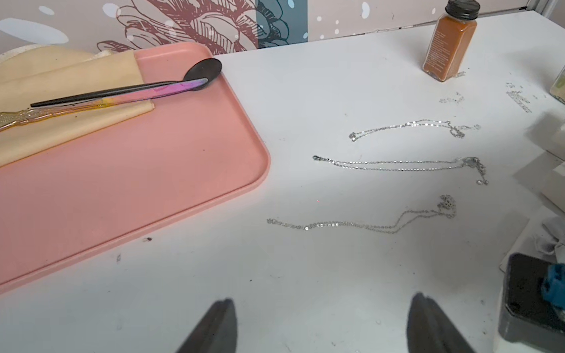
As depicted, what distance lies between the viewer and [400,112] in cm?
42.2

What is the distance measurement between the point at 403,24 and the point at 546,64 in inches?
10.04

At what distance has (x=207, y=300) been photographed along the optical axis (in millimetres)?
285

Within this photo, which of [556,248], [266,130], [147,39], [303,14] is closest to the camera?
[556,248]

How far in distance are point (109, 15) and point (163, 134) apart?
18.4cm

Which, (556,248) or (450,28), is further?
(450,28)

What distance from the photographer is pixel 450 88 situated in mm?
454

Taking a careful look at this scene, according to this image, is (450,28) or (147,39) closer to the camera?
(450,28)

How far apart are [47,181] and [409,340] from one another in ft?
1.165

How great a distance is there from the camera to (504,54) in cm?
51.9

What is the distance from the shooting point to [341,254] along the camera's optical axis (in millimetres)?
306

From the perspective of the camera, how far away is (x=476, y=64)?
496 mm

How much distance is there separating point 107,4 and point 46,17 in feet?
0.222

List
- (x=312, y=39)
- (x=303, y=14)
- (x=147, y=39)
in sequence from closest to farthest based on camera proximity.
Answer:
1. (x=147, y=39)
2. (x=303, y=14)
3. (x=312, y=39)

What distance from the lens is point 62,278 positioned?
0.297 m

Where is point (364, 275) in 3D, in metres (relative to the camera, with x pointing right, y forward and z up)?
(0.071, 0.294, -0.077)

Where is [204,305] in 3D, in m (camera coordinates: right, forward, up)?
(-0.057, 0.283, -0.089)

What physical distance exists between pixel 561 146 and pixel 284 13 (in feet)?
1.371

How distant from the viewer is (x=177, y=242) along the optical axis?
1.029 feet

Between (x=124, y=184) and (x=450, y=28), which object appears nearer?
(x=124, y=184)

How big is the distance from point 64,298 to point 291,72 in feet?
1.095

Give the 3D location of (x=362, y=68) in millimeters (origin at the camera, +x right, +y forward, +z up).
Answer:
(121, 481, 153)

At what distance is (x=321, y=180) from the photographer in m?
0.353
